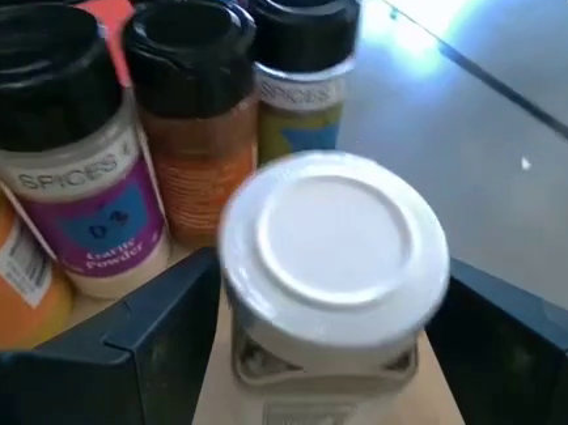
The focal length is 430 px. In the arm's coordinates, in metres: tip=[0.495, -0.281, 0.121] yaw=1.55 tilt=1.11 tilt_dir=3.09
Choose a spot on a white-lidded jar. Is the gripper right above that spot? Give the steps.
White-lidded jar: pixel (331, 275)
Where the gripper would land: (321, 264)
Gap right in the picture ≈ -0.003 m
Gap up in the picture ≈ -0.019 m
Picture right, in the arm's axes = (cos(yaw), sin(yaw)) = (cos(1.55), sin(1.55)) = (0.021, 1.000)
Picture up, in the arm's axes = (-sin(yaw), cos(yaw)) = (-1.000, 0.021)
Move = gap right * picture right + gap up * picture up = -0.003 * (0.021, 1.000) + (-0.019) * (-1.000, 0.021) = (0.019, -0.003) m
Target = tip + move = (0.495, -0.281) + (0.019, -0.003) = (0.514, -0.284) m
Distance to move = sqrt(0.019^2 + (-0.003)^2) = 0.019 m
Lined up (within 0.02 m)? 0.019 < 0.02, so yes
